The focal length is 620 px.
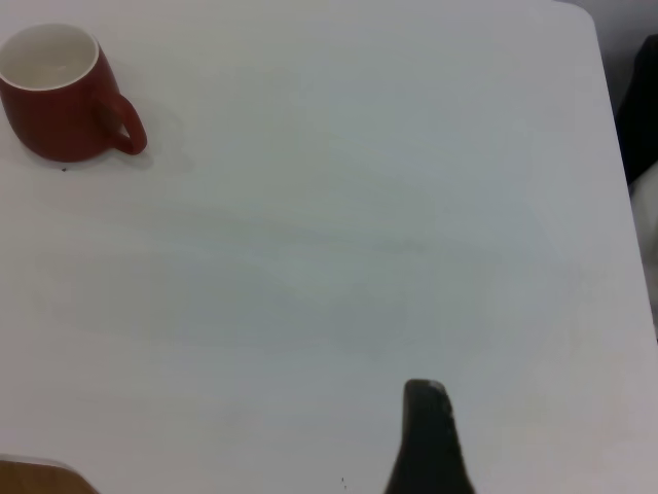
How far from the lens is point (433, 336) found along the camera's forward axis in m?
0.50

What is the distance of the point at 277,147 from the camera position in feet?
1.90

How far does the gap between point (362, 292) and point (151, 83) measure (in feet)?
0.97

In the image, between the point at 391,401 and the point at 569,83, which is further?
the point at 569,83

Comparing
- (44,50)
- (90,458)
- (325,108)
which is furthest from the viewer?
(325,108)

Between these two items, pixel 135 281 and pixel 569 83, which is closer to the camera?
pixel 135 281

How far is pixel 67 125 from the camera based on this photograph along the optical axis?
513 millimetres

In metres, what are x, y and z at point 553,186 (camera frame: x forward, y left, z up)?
(0.579, -0.212, 0.060)

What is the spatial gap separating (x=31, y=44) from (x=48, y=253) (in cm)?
17.2

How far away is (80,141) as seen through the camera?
0.53 meters

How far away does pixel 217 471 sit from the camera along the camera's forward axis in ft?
1.43

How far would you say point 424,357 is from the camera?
0.49m

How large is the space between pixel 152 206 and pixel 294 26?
10.23 inches

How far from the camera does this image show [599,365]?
1.620 ft

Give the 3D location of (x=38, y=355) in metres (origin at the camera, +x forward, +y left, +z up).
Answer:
(0.469, 0.211, -0.077)

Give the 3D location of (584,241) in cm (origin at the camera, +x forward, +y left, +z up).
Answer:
(55.1, -22.8, 1.0)

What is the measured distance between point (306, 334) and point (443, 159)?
21.9cm

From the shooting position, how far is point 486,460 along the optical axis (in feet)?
1.48

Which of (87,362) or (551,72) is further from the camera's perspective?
(551,72)

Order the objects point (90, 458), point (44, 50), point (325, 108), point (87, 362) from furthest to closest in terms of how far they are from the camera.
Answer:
point (325, 108) → point (44, 50) → point (87, 362) → point (90, 458)

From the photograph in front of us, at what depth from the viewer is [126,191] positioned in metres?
0.55

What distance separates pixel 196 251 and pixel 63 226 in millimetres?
113

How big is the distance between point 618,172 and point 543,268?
139 millimetres
